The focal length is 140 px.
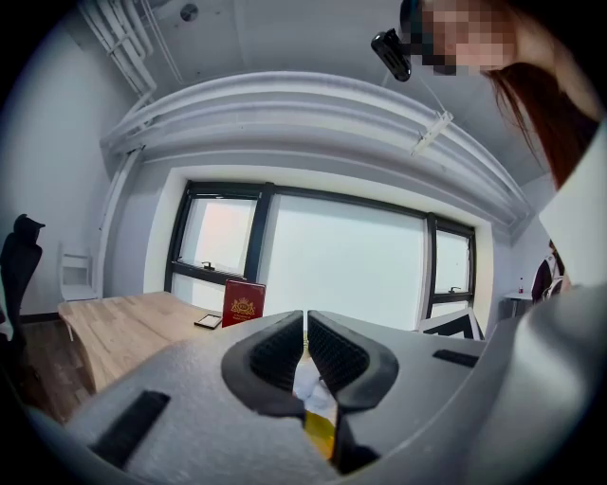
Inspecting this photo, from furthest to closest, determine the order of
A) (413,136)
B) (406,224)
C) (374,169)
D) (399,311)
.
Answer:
1. (406,224)
2. (399,311)
3. (374,169)
4. (413,136)

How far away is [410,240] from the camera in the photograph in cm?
121.3

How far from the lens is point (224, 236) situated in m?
1.23

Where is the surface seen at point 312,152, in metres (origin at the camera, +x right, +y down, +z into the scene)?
(0.072, -0.680, 0.981)

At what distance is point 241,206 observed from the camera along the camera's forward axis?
1271 mm

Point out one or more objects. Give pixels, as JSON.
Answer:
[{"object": "yellow box", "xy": [321, 432]}]

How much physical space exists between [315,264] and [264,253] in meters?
0.45

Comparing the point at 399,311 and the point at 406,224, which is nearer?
the point at 399,311

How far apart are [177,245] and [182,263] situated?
19.2 cm

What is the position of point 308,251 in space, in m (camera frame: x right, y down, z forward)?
(0.048, 0.086, 1.201)

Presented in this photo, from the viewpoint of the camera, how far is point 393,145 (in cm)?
79.8

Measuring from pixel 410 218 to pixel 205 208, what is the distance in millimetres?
2080

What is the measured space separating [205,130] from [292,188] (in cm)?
87.2

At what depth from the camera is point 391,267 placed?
1174 mm

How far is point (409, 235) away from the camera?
122.0 cm

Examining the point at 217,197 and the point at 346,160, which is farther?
the point at 217,197

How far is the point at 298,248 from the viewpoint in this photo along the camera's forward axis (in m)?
1.21

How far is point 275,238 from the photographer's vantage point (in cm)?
122.1
